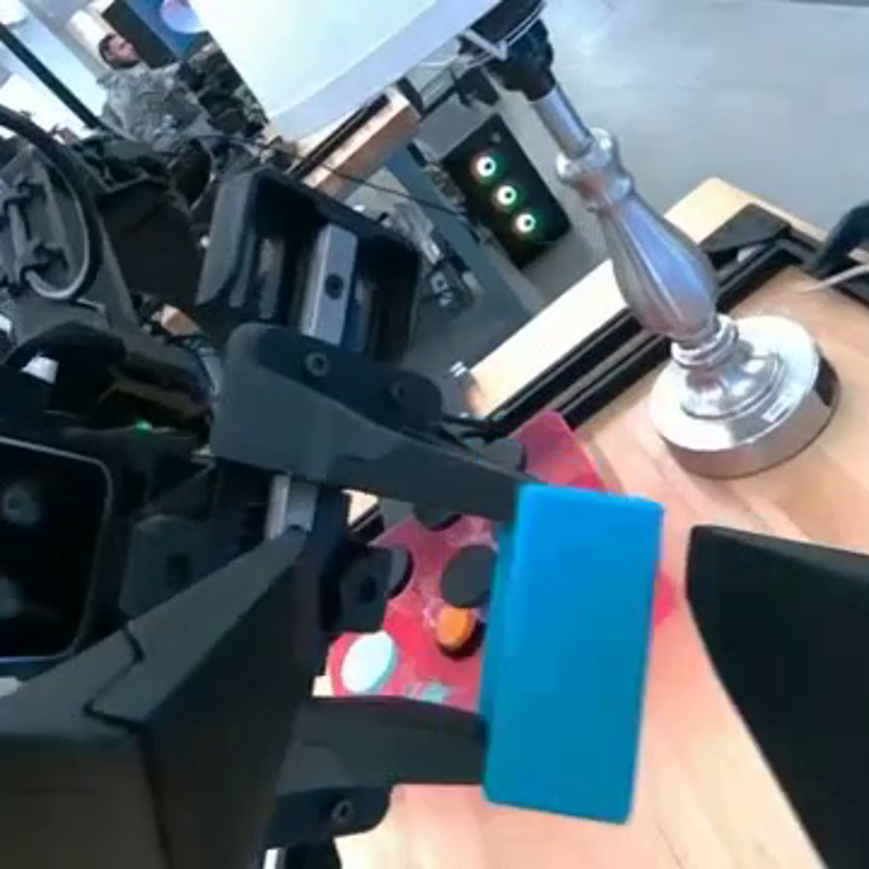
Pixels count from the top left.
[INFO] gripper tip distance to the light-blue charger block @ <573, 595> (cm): 1
